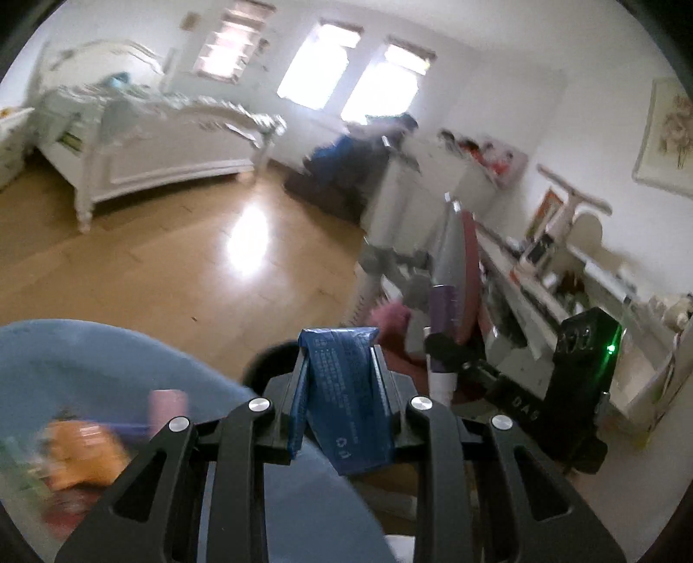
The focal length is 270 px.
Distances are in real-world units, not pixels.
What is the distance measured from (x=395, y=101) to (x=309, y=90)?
3.874ft

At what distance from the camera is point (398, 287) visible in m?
0.665

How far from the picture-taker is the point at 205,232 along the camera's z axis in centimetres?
143.3

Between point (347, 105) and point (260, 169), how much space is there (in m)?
1.421

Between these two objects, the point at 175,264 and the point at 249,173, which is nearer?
the point at 175,264

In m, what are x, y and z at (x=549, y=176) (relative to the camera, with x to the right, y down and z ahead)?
(0.847, -0.455, 0.766)

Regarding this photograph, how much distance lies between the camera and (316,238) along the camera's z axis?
206.3 centimetres

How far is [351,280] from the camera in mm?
1772

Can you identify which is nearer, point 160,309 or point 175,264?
point 160,309

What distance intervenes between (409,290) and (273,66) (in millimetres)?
3836

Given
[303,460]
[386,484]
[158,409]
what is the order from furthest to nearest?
[386,484] → [303,460] → [158,409]

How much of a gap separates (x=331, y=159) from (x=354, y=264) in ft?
3.813

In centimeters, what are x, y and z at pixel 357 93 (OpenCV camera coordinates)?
(20.9, -242.8, 266.7)

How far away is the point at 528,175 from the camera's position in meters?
1.754

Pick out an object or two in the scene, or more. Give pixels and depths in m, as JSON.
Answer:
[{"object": "crumpled blue plastic packet", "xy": [347, 403], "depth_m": 0.106}]

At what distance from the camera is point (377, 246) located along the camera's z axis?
0.704m

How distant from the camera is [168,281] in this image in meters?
1.012

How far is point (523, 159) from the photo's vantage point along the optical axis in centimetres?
179.9
